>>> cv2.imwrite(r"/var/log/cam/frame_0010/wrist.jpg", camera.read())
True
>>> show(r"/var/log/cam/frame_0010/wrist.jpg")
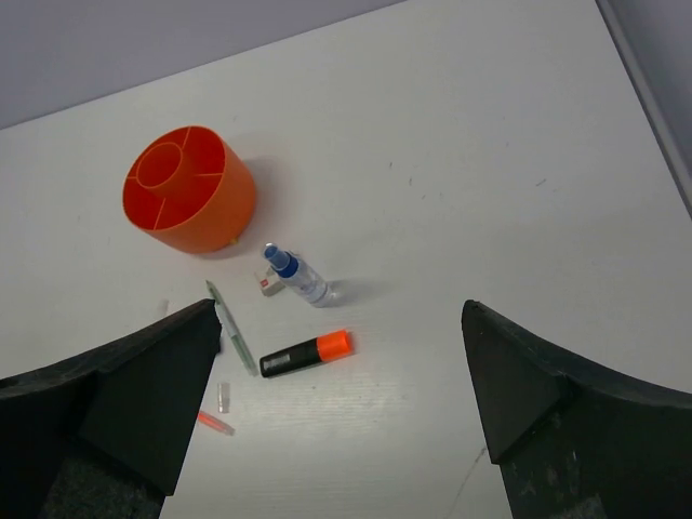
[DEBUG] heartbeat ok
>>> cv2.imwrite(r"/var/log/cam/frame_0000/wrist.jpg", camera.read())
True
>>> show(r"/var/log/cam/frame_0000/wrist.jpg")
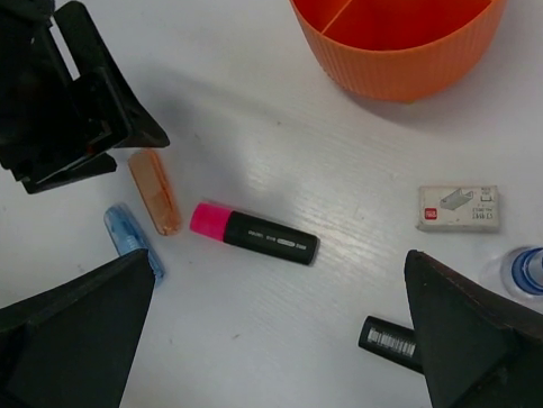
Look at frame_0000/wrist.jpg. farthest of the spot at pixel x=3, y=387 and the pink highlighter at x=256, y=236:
the pink highlighter at x=256, y=236
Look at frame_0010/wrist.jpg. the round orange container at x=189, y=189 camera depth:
50.1 cm
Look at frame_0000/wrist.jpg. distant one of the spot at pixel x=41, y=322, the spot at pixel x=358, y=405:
the spot at pixel x=358, y=405
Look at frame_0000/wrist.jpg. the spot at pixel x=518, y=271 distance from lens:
20.9 cm
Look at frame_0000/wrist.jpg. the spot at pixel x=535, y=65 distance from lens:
32.3 cm
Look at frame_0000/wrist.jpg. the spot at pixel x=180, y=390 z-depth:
35.4 cm
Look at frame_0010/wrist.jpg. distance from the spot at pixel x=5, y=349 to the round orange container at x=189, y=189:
39.3 cm
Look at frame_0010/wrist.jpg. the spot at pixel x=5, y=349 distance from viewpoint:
60.9 cm
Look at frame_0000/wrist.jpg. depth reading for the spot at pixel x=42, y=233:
43.2 cm
